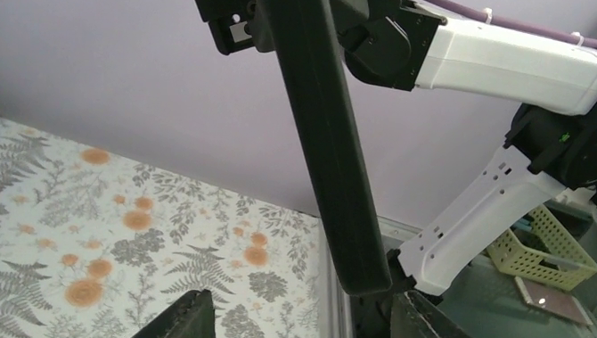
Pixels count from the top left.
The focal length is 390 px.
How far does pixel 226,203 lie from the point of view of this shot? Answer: The estimated depth of pixel 226,203 from the camera is 27.9 inches.
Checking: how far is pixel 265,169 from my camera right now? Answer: In this image, the depth of pixel 265,169 is roughly 31.2 inches.
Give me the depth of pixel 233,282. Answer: Seen from the camera, pixel 233,282 lies at a depth of 22.5 inches.
